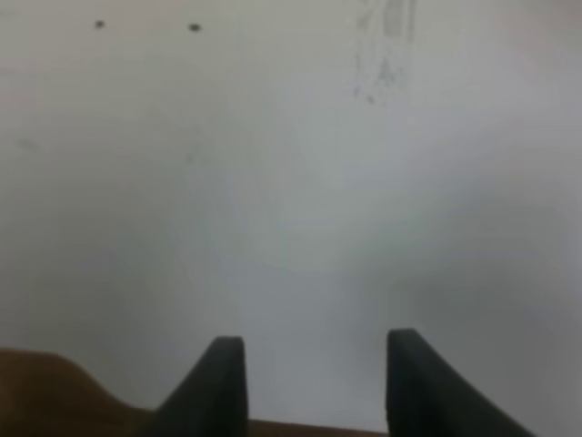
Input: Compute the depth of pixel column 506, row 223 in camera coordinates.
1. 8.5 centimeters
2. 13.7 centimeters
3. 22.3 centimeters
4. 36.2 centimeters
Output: 4
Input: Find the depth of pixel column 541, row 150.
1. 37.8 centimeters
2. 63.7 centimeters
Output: 1
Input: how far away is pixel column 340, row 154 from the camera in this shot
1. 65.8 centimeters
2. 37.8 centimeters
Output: 2
